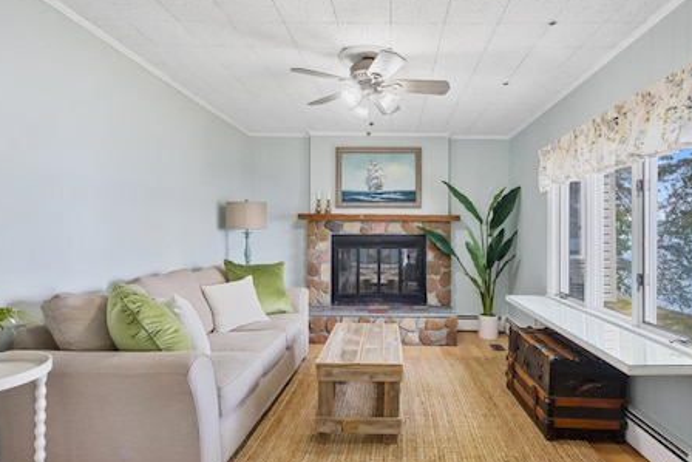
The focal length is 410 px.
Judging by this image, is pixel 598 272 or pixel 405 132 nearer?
pixel 598 272

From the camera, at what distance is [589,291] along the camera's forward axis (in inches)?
119

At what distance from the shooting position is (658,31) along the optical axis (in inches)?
85.1

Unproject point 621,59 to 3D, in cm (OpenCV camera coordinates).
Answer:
(181, -111, 254)

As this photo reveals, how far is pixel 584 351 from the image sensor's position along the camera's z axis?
8.22ft

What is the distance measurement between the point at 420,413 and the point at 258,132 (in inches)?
152

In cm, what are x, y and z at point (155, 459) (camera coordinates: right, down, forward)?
(-85, 104, 191)

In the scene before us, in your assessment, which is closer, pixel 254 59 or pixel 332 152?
pixel 254 59

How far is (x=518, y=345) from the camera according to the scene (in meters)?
2.99

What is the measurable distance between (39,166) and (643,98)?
10.7 ft

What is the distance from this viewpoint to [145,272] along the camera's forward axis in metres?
3.24

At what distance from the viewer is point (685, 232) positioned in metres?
1.99

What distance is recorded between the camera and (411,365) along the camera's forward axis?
3.80 metres

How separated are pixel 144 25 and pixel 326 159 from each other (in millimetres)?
2756

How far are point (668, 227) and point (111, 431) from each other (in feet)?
9.84

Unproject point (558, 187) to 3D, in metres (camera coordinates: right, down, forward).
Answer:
(2.03, -0.41, 3.71)

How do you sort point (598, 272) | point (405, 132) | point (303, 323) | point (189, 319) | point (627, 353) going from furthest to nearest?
1. point (405, 132)
2. point (303, 323)
3. point (598, 272)
4. point (189, 319)
5. point (627, 353)

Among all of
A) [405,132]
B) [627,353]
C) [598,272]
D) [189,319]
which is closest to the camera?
[627,353]

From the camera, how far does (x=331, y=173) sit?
5.21 meters

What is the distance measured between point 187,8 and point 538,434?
3243 mm

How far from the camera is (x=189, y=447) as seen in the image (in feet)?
6.22

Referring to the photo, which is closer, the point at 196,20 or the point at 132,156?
the point at 196,20

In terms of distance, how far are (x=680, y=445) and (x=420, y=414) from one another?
4.78 ft
